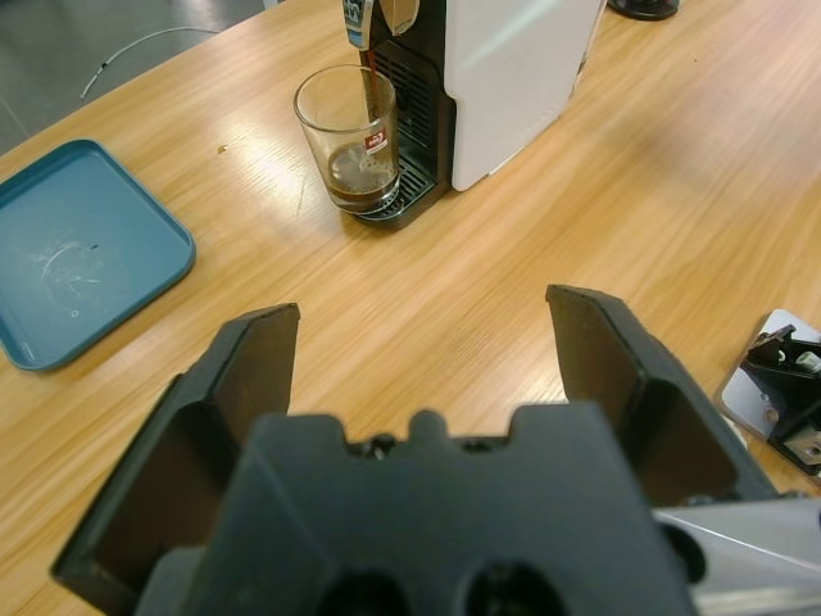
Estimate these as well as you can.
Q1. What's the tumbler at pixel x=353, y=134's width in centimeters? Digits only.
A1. 6.6

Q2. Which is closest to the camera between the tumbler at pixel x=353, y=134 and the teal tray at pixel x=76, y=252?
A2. tumbler

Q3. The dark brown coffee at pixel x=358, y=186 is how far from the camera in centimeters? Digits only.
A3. 30.3

